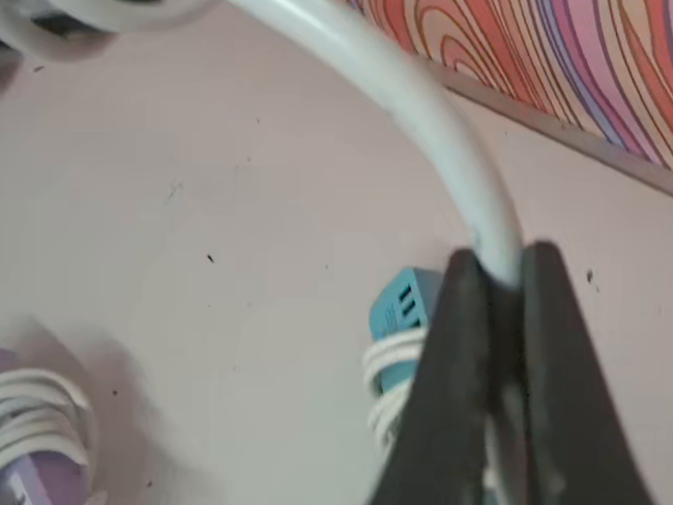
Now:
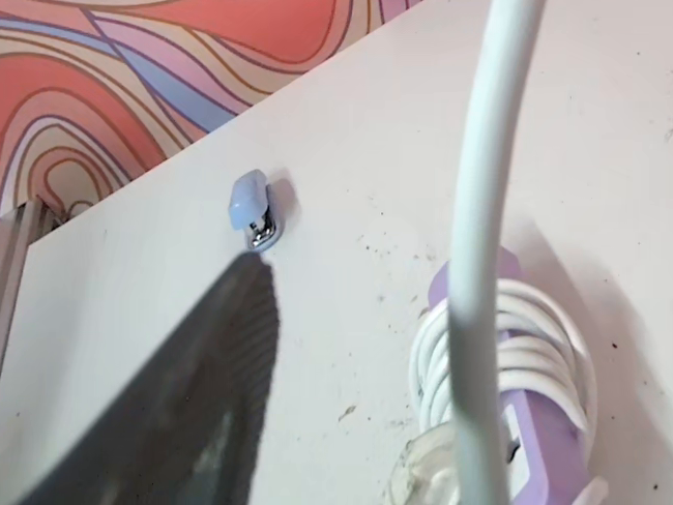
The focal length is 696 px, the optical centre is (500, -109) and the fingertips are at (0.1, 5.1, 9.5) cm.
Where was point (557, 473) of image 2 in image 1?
[61, 502]
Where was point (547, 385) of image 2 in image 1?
[51, 441]
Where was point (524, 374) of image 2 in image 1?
[29, 440]
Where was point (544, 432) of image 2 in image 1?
[48, 478]
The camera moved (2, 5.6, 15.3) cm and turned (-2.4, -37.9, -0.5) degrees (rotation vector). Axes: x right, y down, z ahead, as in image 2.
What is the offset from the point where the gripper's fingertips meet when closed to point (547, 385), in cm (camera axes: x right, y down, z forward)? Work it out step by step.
In image 1: (51, 441)
Lens distortion: small, but non-square pixels can throw off triangulation
Estimated depth ≈ 31.1 cm
Right of the camera ≈ 2.1 cm
Down from the camera ≈ 20.6 cm
From the fingertips = (right, down, depth) - fingertips = (2.1, 20.6, 31.1) - (0.1, 5.1, 9.5) = (2.0, 15.5, 21.6) cm
Would the fingertips close on that exact spot? no
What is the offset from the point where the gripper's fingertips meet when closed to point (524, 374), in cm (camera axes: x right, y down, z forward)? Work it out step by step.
In image 1: (29, 440)
Lens distortion: small, but non-square pixels can throw off triangulation
Estimated depth ≈ 31.2 cm
Right of the camera ≈ 1.1 cm
Down from the camera ≈ 20.2 cm
From the fingertips = (right, down, depth) - fingertips = (1.1, 20.2, 31.2) - (0.1, 5.1, 9.5) = (1.0, 15.1, 21.7) cm
Would the fingertips close on that exact spot? no
